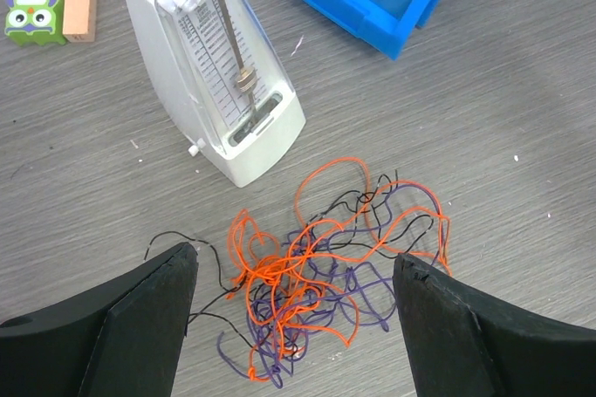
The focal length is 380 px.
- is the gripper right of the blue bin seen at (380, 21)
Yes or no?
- No.
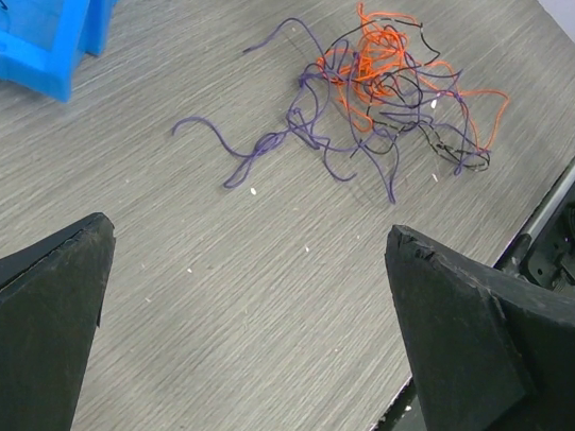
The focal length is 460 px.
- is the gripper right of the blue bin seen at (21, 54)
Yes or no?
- Yes.
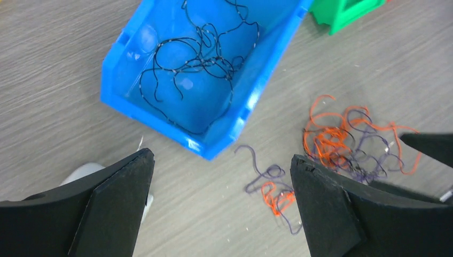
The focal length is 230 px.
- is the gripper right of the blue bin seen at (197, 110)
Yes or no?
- Yes.
